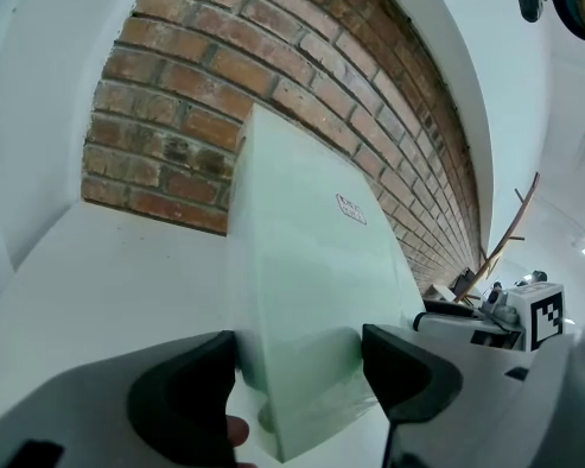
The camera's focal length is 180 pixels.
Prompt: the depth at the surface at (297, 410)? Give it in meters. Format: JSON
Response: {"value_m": 0.064}

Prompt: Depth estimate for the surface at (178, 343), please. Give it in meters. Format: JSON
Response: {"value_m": 0.064}

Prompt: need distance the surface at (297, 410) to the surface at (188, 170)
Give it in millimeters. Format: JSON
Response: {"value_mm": 368}

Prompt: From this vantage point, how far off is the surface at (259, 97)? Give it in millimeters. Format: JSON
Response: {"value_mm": 279}

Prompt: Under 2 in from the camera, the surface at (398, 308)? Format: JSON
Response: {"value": false}

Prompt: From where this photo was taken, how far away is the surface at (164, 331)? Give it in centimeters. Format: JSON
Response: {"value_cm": 17.0}

